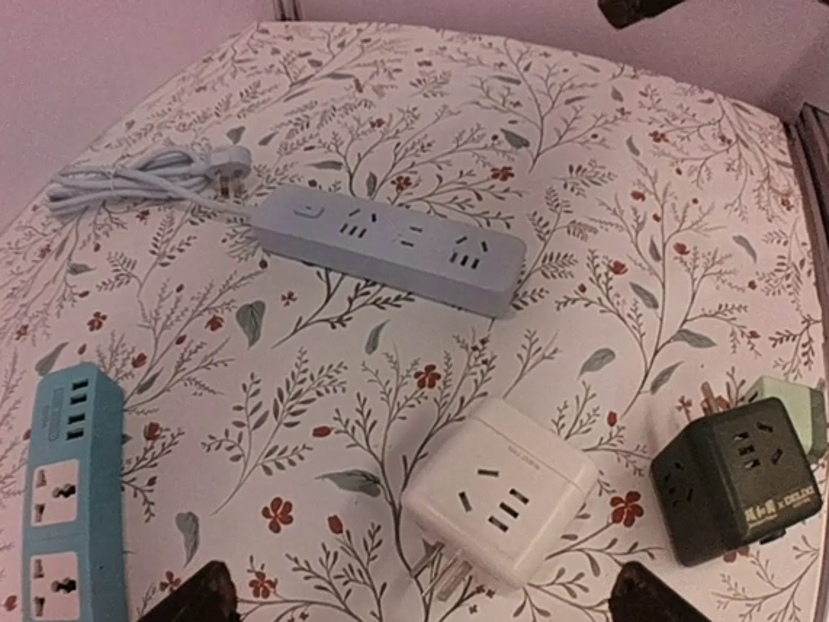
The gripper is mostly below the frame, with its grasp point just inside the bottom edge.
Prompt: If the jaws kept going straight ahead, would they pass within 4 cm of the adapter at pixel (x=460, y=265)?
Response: Yep

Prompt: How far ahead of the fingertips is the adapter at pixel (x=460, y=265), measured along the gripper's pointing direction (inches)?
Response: 7.9 in in the pointing direction.

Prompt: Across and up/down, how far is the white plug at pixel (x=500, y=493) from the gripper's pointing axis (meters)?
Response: You'd move 0.027 m right and 0.034 m down.

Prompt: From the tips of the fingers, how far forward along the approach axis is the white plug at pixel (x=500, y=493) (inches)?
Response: About 2.7 in.

